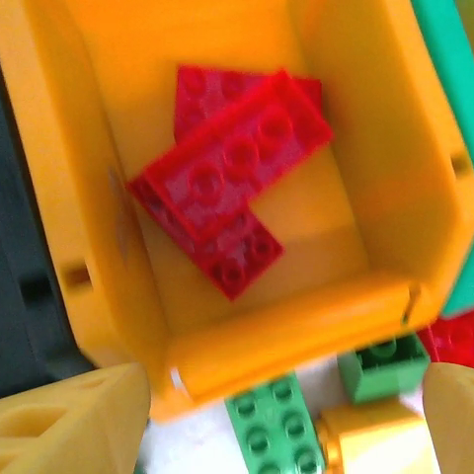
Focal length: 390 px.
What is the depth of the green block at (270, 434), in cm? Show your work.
Actual span ≈ 3.1 cm
Edges: (240, 445), (311, 421)
Apparent span = √((311 − 240)² + (445 − 421)²) = 75 px
Distance from the camera = focal length × actual span ÷ apparent span = 390 × 3.1 ÷ 75 = 16.1 cm
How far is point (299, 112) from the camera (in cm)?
14.6
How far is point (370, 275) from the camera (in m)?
0.176
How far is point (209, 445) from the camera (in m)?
0.174
